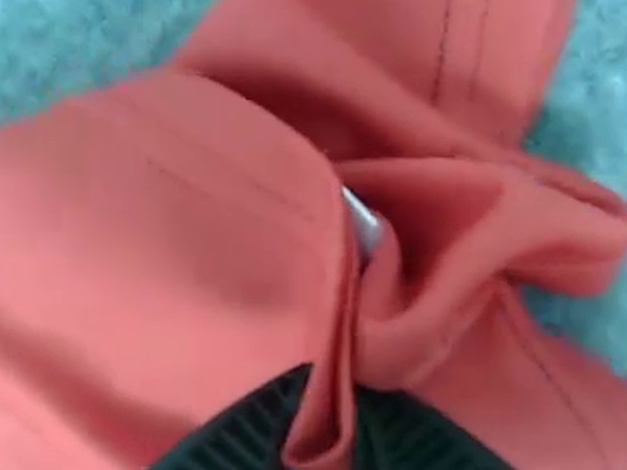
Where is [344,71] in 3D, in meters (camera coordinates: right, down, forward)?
(0.006, -0.030, 0.137)

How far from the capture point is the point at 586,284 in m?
0.145

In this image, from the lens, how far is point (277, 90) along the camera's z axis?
14.0cm

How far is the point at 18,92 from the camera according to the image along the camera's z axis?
0.517 ft

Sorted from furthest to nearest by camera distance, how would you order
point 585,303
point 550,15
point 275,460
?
point 585,303 → point 550,15 → point 275,460

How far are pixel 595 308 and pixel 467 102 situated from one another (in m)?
0.054

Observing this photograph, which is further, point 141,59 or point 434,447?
point 141,59

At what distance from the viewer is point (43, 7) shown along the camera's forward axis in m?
0.152

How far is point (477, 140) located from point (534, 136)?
1.5cm

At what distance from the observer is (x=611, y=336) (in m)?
0.156

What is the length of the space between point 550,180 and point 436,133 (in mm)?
23

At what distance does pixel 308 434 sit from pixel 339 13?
0.245ft

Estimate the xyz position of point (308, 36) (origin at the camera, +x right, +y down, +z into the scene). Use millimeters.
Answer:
(-1, -36, 137)

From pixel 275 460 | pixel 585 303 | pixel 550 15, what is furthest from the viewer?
pixel 585 303

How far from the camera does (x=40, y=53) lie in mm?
155

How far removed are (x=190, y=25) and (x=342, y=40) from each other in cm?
3.1

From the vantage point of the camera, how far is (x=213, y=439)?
0.109 metres

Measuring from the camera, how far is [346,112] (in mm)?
138

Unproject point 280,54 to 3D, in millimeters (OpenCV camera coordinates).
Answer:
(-6, -33, 138)

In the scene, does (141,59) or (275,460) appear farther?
(141,59)

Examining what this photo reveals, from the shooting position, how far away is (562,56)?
14.0cm

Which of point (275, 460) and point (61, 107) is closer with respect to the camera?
point (275, 460)
